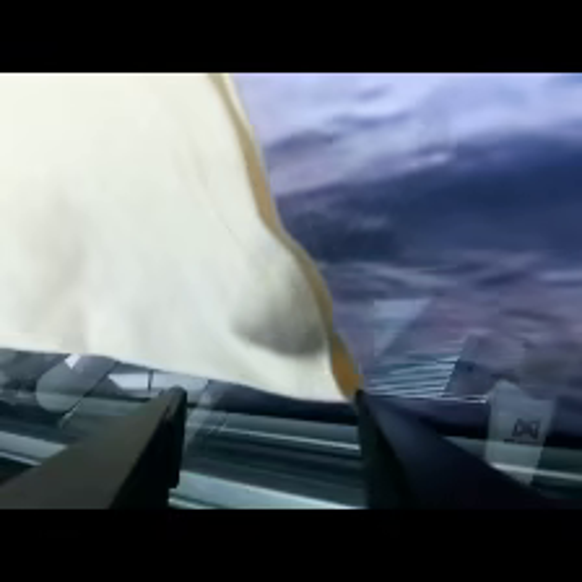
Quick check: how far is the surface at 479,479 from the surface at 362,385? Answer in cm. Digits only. 8.0
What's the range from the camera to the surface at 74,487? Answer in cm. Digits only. 10.5
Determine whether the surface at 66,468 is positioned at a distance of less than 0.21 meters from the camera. Yes.
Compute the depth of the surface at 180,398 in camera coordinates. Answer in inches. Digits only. 6.2
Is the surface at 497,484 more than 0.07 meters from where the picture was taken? Yes.
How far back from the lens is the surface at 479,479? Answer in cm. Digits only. 11.0
